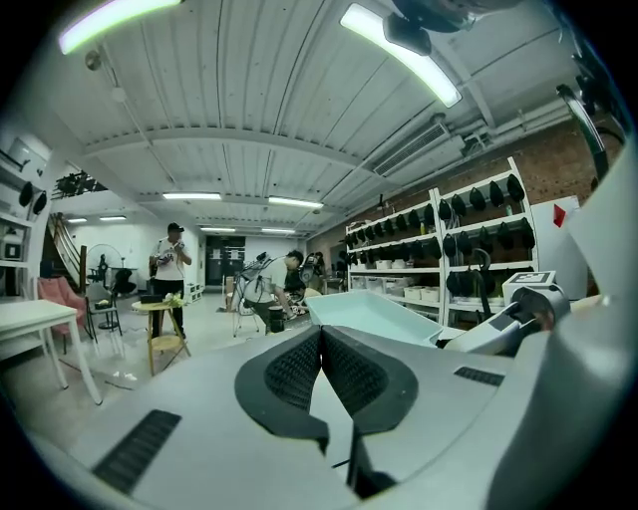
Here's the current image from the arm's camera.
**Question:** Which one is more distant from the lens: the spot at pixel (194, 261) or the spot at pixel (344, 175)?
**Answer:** The spot at pixel (194, 261) is further.

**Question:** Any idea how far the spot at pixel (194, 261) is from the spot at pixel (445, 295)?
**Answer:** That's roughly 6.65 meters.

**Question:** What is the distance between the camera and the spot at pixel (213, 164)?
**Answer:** Depth: 2.23 meters.

